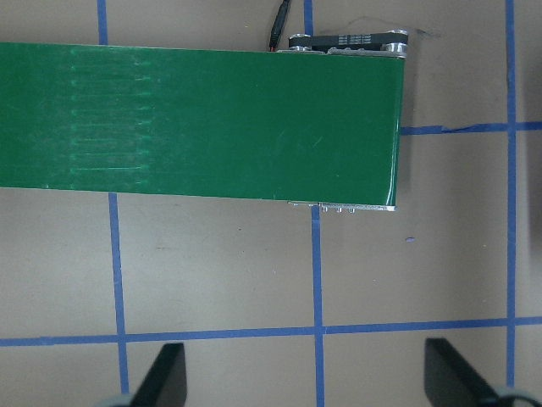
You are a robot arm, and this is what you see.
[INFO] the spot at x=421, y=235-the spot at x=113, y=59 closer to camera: the spot at x=113, y=59
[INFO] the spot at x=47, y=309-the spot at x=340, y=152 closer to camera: the spot at x=340, y=152
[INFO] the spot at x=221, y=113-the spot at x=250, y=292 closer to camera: the spot at x=221, y=113
